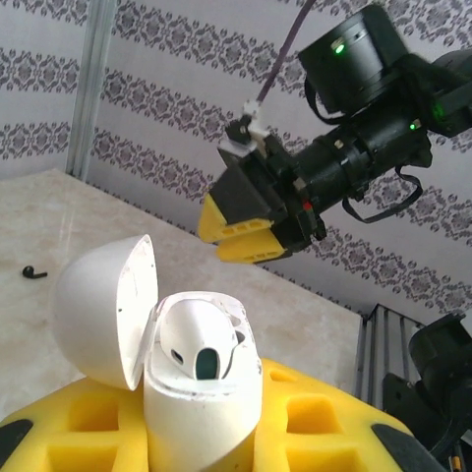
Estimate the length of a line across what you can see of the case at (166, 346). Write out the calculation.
True span ~ 4.6 cm
Edge pixels: (91, 250), (250, 453)
Span in the image = sqrt((250 - 91)**2 + (453 - 250)**2) = 258 px
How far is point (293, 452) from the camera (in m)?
0.06
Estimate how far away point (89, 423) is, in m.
0.07
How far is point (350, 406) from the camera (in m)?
0.07
